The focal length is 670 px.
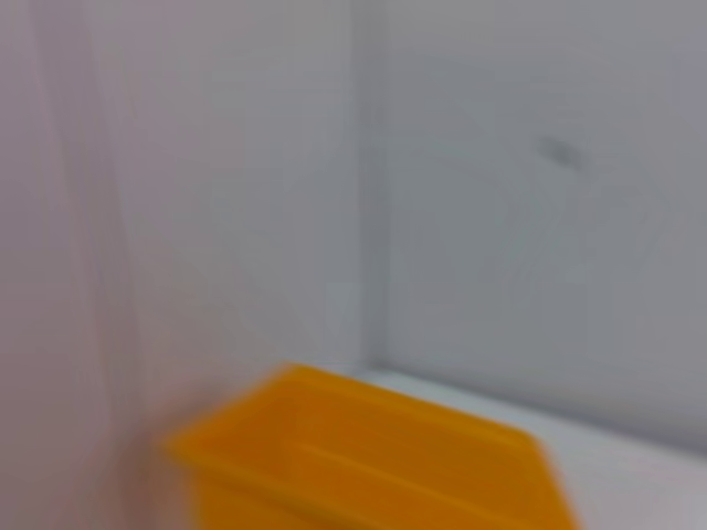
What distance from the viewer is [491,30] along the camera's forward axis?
69.2 cm

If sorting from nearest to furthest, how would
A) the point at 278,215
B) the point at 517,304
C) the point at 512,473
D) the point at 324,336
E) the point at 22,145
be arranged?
1. the point at 22,145
2. the point at 512,473
3. the point at 278,215
4. the point at 324,336
5. the point at 517,304

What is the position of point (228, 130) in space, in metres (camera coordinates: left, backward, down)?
(0.082, -0.467, -0.095)

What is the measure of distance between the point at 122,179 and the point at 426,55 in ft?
1.429

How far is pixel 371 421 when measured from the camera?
1.621 ft

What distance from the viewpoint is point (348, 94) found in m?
0.599

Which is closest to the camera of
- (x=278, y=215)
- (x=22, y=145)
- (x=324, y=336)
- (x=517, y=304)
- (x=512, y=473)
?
(x=22, y=145)

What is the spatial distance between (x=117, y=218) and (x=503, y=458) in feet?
0.943

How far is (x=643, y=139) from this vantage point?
2.144 ft

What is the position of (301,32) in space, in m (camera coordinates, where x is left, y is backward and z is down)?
(0.035, -0.523, -0.182)

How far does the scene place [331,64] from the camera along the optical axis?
56.8 centimetres

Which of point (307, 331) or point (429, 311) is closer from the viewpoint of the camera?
point (307, 331)

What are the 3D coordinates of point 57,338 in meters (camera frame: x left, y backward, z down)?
(0.160, -0.376, 0.039)

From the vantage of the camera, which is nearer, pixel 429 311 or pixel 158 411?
pixel 158 411

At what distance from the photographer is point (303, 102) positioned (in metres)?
0.541

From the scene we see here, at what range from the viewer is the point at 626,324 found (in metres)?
0.698

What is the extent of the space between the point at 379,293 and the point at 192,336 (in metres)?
0.295

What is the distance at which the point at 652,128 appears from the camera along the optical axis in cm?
64.8

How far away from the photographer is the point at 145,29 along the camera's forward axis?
1.287 feet

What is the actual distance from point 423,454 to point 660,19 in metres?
0.455

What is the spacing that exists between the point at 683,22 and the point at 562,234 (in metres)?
0.224

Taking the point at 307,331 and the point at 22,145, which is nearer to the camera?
the point at 22,145

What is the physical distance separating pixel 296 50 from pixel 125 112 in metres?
0.179
